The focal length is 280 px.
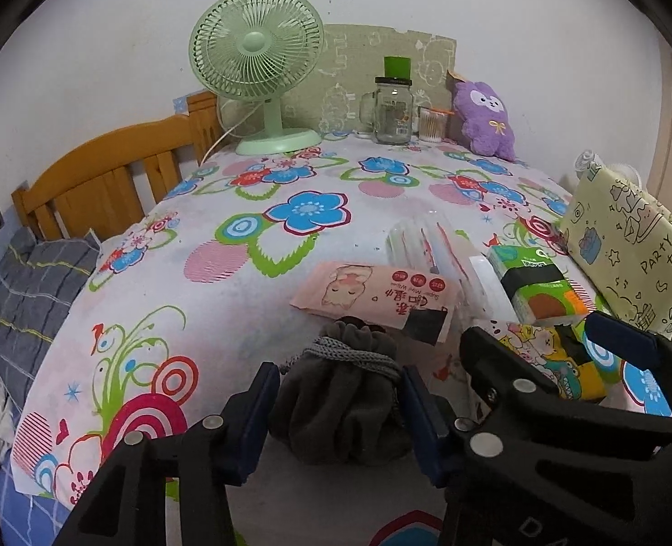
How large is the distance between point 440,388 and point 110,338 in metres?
0.21

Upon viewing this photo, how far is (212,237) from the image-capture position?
235 mm

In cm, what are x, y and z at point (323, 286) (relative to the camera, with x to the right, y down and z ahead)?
(-0.7, 0.8, 16.6)

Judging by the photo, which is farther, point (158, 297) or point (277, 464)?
point (158, 297)

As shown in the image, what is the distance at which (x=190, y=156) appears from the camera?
599mm

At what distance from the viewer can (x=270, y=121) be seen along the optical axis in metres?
0.48

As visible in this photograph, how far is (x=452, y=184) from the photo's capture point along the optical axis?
0.33 m

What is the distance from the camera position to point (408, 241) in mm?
189

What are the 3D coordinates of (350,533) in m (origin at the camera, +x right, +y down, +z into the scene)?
(0.005, 0.095, 0.069)

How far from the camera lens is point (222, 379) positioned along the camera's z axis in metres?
0.13

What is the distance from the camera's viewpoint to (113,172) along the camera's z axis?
0.56m

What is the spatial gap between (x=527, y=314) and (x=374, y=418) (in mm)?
111

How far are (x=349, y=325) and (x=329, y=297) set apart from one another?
0.06 metres

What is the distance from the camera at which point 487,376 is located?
0.07 meters

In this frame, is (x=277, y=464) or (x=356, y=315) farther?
(x=356, y=315)

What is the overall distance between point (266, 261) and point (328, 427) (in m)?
0.14

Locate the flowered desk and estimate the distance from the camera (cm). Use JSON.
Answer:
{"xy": [224, 298], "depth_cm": 17.3}

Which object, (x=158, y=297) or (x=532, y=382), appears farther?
(x=158, y=297)
